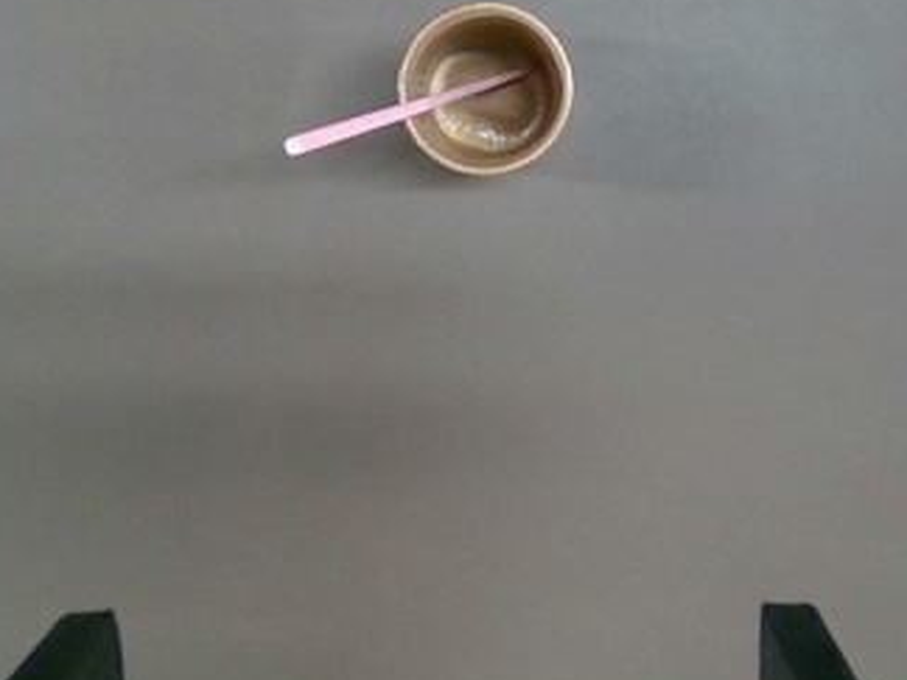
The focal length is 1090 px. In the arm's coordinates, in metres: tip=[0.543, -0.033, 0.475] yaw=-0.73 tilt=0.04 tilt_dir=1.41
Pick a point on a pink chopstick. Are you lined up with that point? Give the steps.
Pink chopstick: at (404, 113)
Spot straight below the gripper: (505, 266)
Gap right in the picture ≈ -0.044 m
Gap up in the picture ≈ 0.087 m
Picture right, in the arm's axes = (cos(yaw), sin(yaw)) = (cos(-0.73), sin(-0.73)) = (0.745, -0.667)
Picture up, in the arm's axes = (-sin(yaw), cos(yaw)) = (0.667, 0.745)
Move = gap right * picture right + gap up * picture up = -0.044 * (0.745, -0.667) + 0.087 * (0.667, 0.745) = (0.025, 0.094) m
Goal = tip + move = (0.543, -0.033) + (0.025, 0.094) = (0.568, 0.061) m
Distance to move = sqrt(0.025^2 + 0.094^2) = 0.097 m
Lined up (within 0.02 m)? 0.097 >= 0.02, so no
